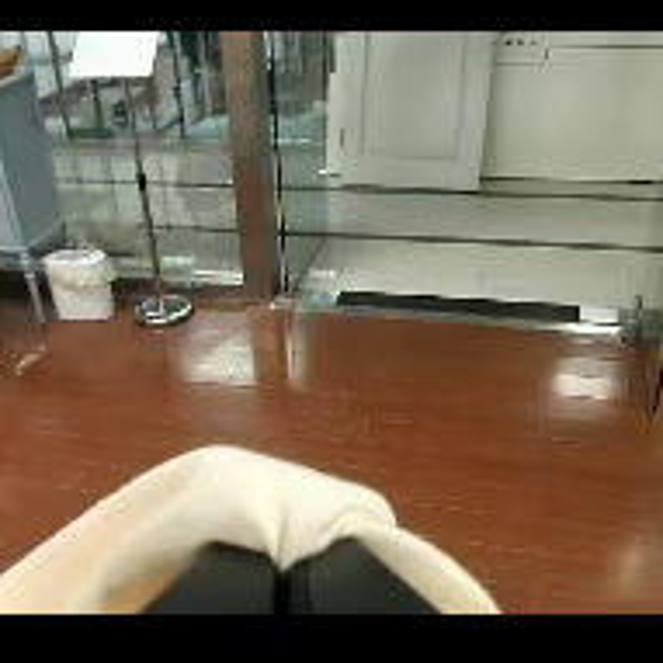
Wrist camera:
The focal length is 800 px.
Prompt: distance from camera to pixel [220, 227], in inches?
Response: 160.3 inches

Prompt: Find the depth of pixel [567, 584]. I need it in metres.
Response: 2.362 metres

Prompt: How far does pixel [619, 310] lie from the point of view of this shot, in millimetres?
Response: 3624 millimetres

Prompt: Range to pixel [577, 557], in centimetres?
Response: 245.9 centimetres

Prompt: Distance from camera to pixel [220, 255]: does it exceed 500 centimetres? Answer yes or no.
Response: no

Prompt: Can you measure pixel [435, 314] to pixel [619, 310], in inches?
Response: 31.5 inches

